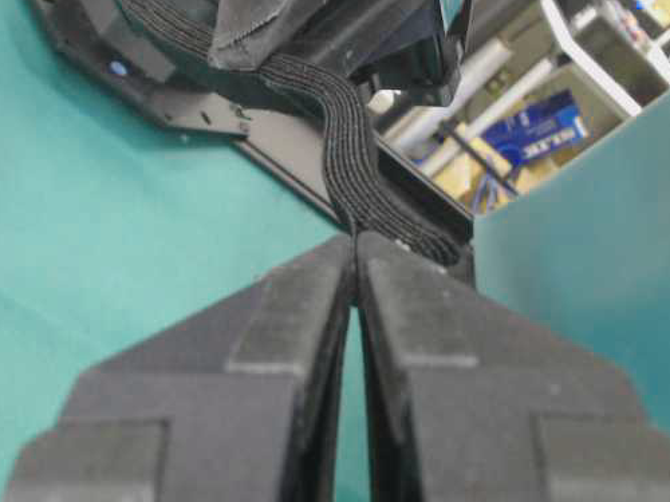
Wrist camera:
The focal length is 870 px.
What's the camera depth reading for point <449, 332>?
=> Around 103 mm
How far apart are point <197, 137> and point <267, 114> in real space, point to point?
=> Around 101 mm
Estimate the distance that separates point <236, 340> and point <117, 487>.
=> Around 25 mm
